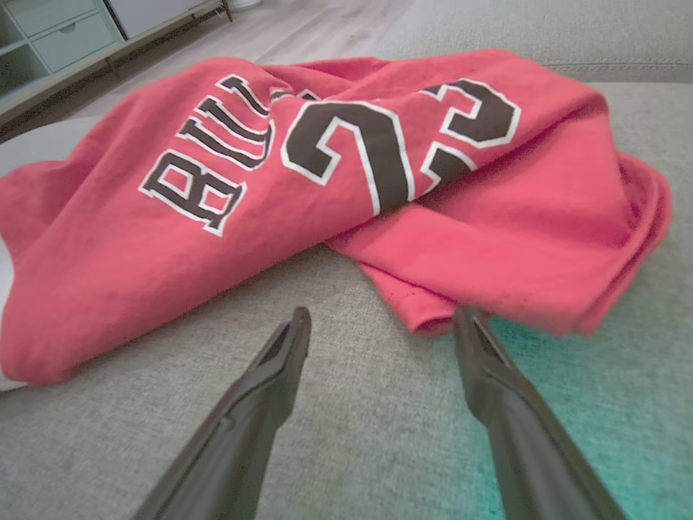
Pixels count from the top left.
* **depth to the surface at (479, 102):** 15.1 centimeters
* **the surface at (71, 302) distance from lens:** 13.9 centimeters
* **sensor-to-surface at (393, 369) distance:** 10.9 centimeters
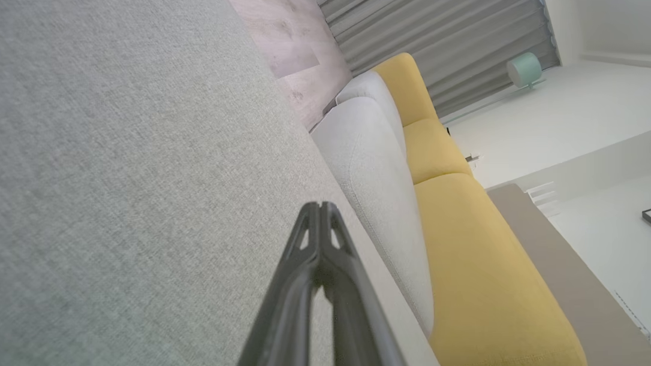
* **depth to the surface at (461, 94):** 343.9 centimeters
* **the surface at (599, 50) distance from lens:** 283.8 centimeters
* **sensor-to-surface at (45, 259) distance:** 9.8 centimeters
